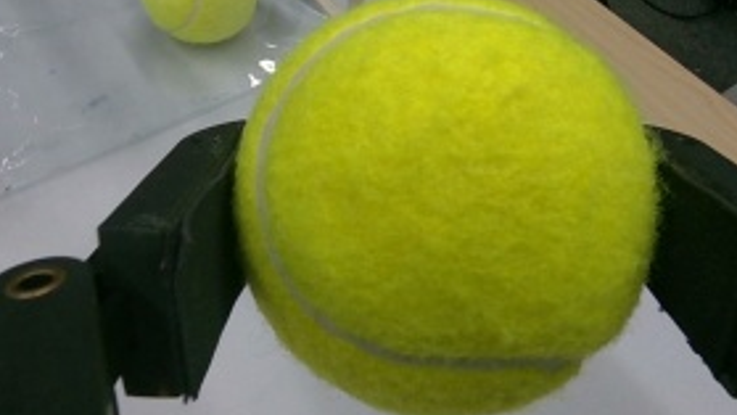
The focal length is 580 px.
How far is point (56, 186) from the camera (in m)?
0.283
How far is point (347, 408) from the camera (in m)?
0.237
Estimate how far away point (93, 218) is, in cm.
27.5
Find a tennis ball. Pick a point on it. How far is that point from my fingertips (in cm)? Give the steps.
Where the fingertips would meet: at (432, 159), depth ≈ 11.2 cm
Tennis ball: at (447, 159), depth ≈ 7.0 cm
Forward = object depth - fingertip depth = 7.0 - 11.2 = -4.2 cm
Right of the fingertips ≈ -0.1 cm
Down from the fingertips ≈ -0.2 cm
Distance = √(forward² + right² + down²) = √((-4.2)² + (-0.1)² + (-0.2)²) = 4.2 cm
